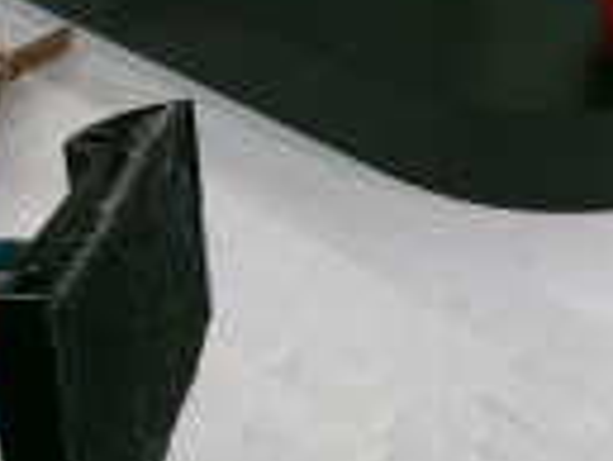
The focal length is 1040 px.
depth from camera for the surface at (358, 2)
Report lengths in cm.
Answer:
about 32.2 centimetres
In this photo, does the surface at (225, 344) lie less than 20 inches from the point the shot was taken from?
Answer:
yep
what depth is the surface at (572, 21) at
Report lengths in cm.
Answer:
about 30.4 centimetres
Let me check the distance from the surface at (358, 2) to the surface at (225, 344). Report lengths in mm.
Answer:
about 141 millimetres
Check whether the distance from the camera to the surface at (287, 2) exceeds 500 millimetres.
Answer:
nope
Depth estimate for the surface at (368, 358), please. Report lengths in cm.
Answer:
about 21.6 centimetres
